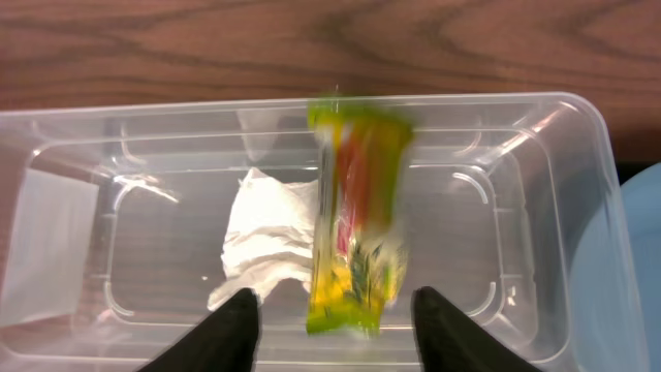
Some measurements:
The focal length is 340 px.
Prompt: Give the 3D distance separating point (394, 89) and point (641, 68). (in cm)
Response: Estimated: 19.4 centimeters.

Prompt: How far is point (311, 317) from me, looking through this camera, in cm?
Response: It's about 20.0 centimeters away.

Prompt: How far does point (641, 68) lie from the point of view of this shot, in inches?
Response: Depth: 10.3 inches.

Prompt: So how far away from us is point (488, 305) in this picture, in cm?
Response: Point (488, 305) sits about 23.1 centimeters away.

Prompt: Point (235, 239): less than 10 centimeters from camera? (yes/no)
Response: No.

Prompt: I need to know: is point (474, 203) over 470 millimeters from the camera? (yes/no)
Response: No.

